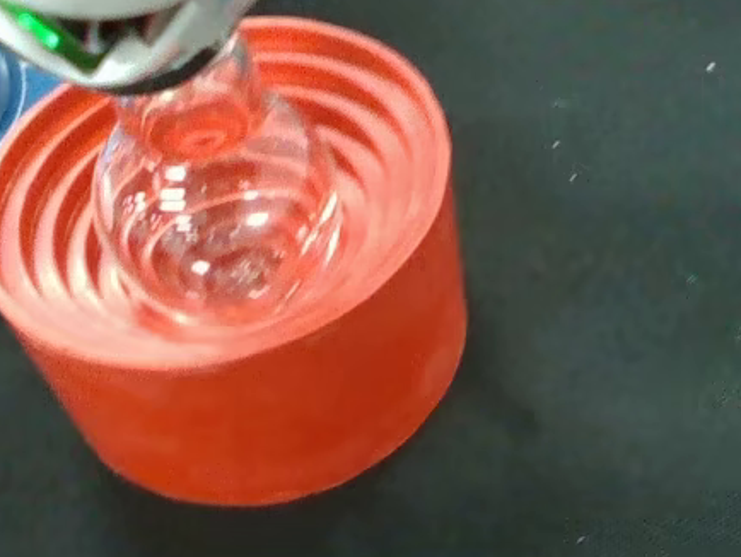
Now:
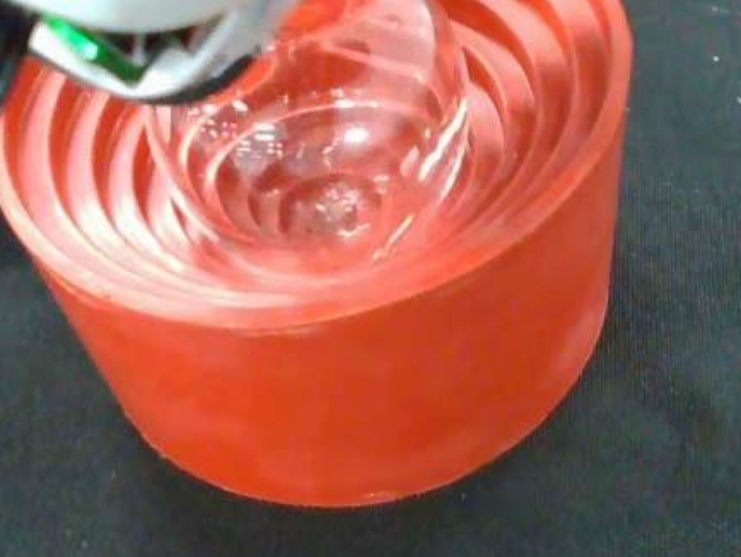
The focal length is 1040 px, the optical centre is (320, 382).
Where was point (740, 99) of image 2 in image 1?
[573, 176]
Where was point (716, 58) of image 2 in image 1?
[557, 143]
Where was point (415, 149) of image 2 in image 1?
[304, 226]
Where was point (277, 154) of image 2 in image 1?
[197, 235]
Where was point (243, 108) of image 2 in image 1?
[169, 201]
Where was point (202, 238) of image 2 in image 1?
[141, 303]
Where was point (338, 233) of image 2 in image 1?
[250, 293]
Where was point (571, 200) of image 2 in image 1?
[406, 266]
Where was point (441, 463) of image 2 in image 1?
[332, 467]
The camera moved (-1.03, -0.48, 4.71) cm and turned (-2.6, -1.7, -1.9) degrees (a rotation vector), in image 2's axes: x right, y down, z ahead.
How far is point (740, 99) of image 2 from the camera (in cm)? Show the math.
In image 1: (573, 176)
Lens distortion: small
Without the rotation = (573, 176) rotated by (2.6, 1.7, 1.9) degrees = (616, 134)
Shift in x = 616 − 740 = -124 px
Pixels from centre = 616 − 320 = 296 px
Depth = (focal length × move right − pixels from centre × move ahead) / shift = (1040 × (-1.03) − 296 × 4.71) / (-124) = (-1071.2 − 1394.16) / (-124) = -2465.36 / (-124) = 19.9 cm
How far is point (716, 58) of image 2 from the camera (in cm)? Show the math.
In image 1: (557, 143)
Lens distortion: small
Without the rotation = (557, 143) rotated by (2.6, 1.7, 1.9) degrees = (601, 99)
Shift in x = 601 − 716 = -115 px
Pixels from centre = 601 − 320 = 281 px
Depth = (focal length × move right − pixels from centre × move ahead) / shift = (1040 × (-1.03) − 281 × 4.71) / (-115) = (-1071.2 − 1323.51) / (-115) = -2394.71 / (-115) = 20.8 cm
